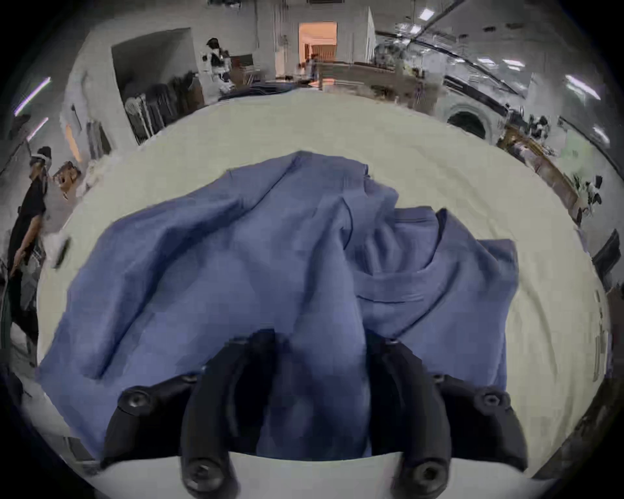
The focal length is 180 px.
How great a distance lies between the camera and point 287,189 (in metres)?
0.18

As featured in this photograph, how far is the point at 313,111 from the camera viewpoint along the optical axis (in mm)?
353

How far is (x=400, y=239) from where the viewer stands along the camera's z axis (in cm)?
16.8

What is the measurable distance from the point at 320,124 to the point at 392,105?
53.0cm

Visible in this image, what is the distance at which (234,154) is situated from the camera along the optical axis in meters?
0.22

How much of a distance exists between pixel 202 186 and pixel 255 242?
3.83 inches

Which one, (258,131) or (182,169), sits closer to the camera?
(182,169)

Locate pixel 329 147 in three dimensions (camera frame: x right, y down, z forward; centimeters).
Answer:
(2.4, -14.3, 23.2)

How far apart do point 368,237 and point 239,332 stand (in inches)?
5.49

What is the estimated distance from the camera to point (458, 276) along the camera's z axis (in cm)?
14.7

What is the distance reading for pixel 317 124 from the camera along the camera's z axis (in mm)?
292

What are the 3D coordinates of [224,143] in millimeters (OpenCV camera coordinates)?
(-142, -173, 247)

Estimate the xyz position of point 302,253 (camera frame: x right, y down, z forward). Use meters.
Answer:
(-0.009, 0.003, 0.154)

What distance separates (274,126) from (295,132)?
2.27 inches

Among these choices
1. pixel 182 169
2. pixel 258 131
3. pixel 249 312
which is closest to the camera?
pixel 249 312

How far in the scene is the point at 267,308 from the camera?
0.14 meters

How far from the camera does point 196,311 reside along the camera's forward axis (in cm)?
13.2

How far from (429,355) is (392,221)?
134 millimetres

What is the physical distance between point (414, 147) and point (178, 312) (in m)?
0.41

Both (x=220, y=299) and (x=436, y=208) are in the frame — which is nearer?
(x=220, y=299)

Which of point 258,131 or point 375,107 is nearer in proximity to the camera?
point 258,131

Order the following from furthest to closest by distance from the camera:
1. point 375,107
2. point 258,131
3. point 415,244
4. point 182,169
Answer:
point 375,107
point 258,131
point 182,169
point 415,244

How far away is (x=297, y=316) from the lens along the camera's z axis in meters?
0.14
